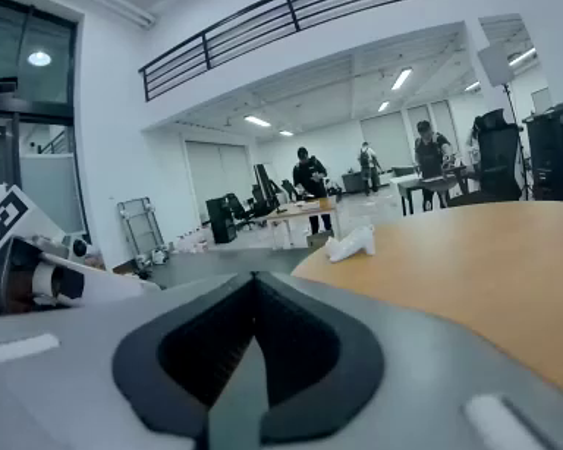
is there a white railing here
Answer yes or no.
no
Pixel (400, 120) or the black metal railing @ (305, 9), farther from camera?
Pixel (400, 120).
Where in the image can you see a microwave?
This photo doesn't show any microwave.
